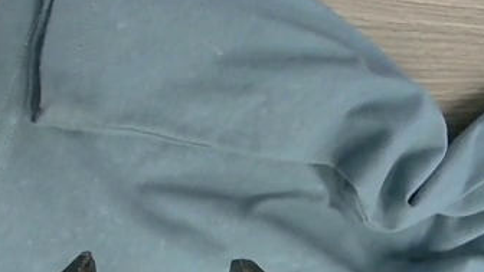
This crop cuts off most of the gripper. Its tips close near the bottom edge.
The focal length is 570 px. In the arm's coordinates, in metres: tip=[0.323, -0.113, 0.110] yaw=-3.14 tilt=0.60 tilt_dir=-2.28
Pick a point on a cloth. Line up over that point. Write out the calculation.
Cloth: pixel (169, 114)
Going straight down, the gripper lands at: (68, 148)
Offset right in the image: about 0.044 m
Offset up in the image: about 0.009 m
Image right, in the arm's axes = (cos(yaw), sin(yaw)) = (cos(-3.14), sin(-3.14)) = (-1.000, -0.002)
Image up, in the arm's axes = (-sin(yaw), cos(yaw)) = (0.002, -1.000)
Move = offset right * image right + offset up * image up = 0.044 * (-1.000, -0.002) + 0.009 * (0.002, -1.000) = (-0.044, -0.009) m
Target = tip + move = (0.323, -0.113) + (-0.044, -0.009) = (0.279, -0.122) m
Length of the move = sqrt((-0.044)^2 + (-0.009)^2) = 0.045 m
Lined up already (within 0.02 m)? 0.045 >= 0.02, so no
